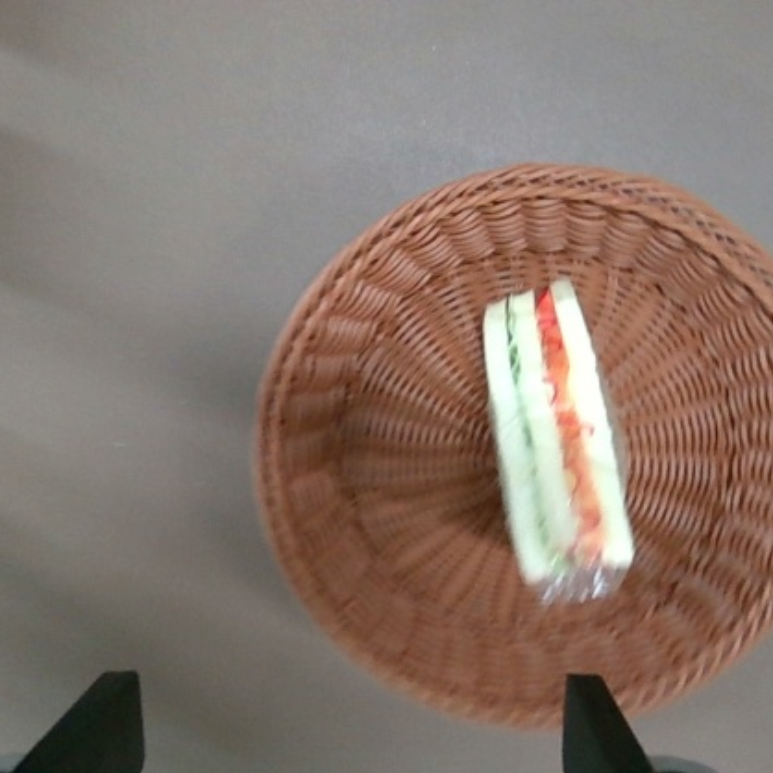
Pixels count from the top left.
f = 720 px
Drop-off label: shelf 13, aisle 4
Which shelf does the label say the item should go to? Shelf 13
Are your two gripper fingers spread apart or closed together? Spread apart
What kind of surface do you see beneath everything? A plain grey surface
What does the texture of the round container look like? It has a woven, wicker-like texture.
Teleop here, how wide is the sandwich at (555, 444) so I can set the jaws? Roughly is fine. The sandwich at (555, 444) has a width of 51 millimeters.
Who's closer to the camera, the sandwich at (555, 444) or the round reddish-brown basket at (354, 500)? Out of the sandwich at (555, 444) and the round reddish-brown basket at (354, 500), closest to the camera is the sandwich.
